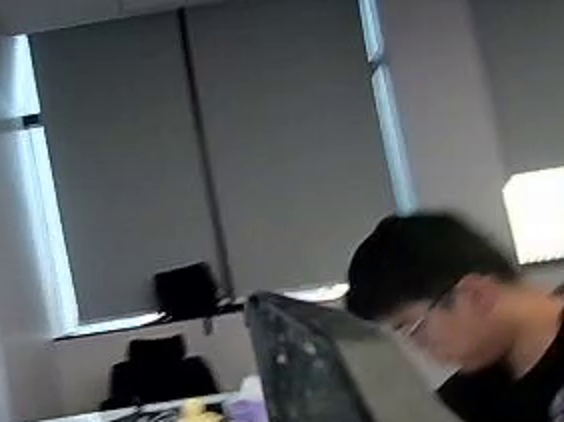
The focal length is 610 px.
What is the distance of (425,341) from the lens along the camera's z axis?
962 mm

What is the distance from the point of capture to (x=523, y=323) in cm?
96.8

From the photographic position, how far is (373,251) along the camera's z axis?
3.226 ft

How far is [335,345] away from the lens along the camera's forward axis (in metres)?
0.07

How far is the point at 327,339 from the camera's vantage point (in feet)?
0.25

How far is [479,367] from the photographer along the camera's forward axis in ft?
3.30

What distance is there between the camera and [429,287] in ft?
3.08

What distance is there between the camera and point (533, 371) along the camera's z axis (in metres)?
0.96

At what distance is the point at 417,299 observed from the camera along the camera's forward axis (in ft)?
3.09
